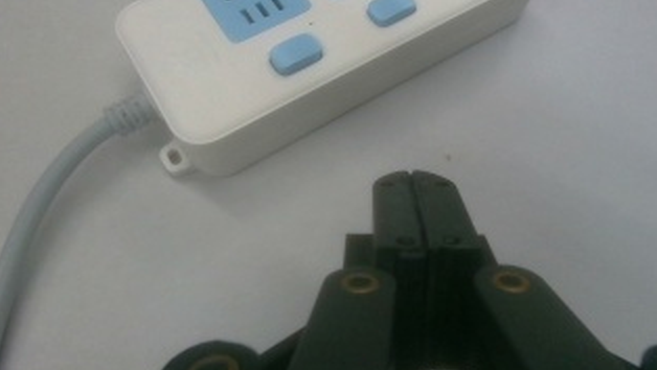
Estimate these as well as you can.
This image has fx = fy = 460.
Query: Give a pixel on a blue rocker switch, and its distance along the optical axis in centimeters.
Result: (298,53), 16.1cm
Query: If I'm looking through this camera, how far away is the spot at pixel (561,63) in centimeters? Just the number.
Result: 19.7
